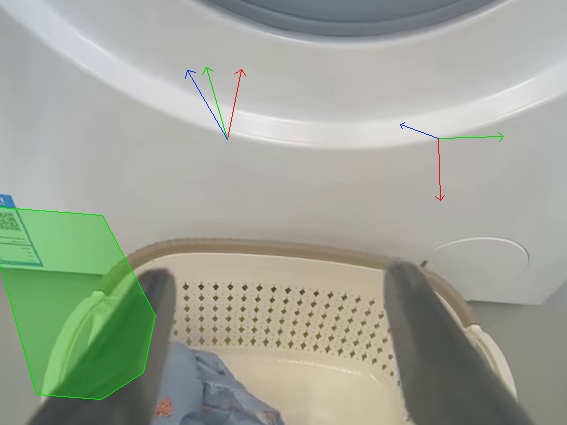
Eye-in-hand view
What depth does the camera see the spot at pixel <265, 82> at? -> 35.4 cm
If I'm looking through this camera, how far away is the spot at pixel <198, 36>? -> 32.6 cm
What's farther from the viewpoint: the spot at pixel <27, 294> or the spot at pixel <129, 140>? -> the spot at pixel <27, 294>
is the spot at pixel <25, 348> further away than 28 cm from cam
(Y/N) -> Y
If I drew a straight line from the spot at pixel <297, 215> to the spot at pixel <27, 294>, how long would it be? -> 29.0 cm
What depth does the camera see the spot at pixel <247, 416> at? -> 41.1 cm
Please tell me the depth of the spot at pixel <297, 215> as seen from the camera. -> 44.0 cm
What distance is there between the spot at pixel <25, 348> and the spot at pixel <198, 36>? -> 34.6 cm
